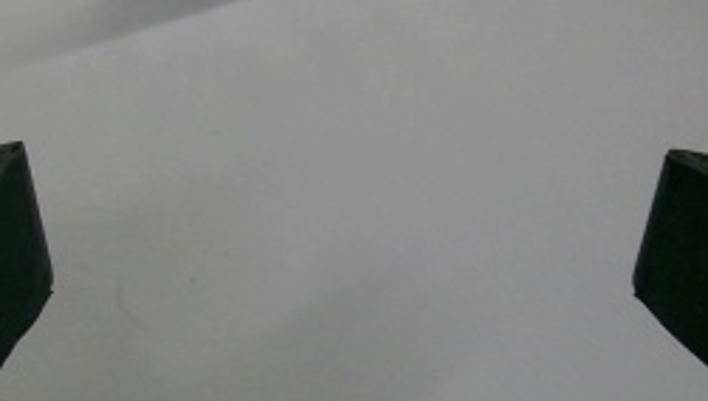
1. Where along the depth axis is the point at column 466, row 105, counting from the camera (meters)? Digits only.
0.27
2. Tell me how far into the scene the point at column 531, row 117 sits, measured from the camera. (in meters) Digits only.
0.27
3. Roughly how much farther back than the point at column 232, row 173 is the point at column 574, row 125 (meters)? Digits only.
0.06
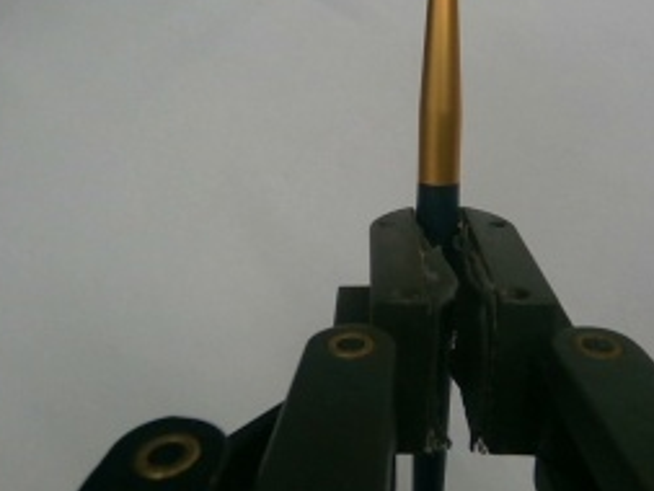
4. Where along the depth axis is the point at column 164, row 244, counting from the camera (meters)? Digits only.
0.24
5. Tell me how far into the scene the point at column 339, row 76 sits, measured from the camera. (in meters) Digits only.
0.25
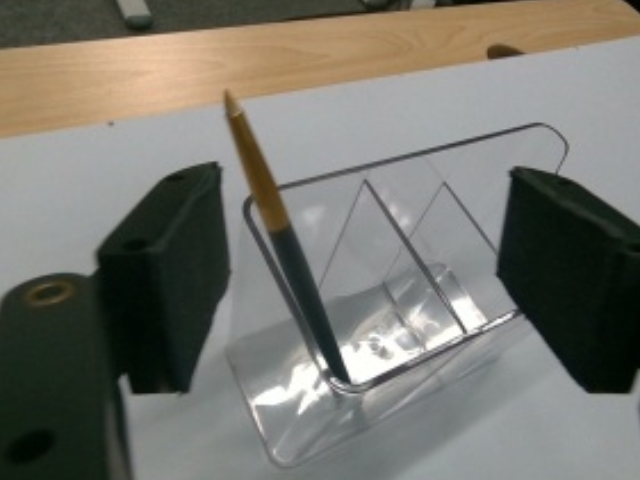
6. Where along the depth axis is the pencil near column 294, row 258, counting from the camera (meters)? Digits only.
0.14
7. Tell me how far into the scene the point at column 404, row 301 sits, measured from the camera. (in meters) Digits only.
0.24
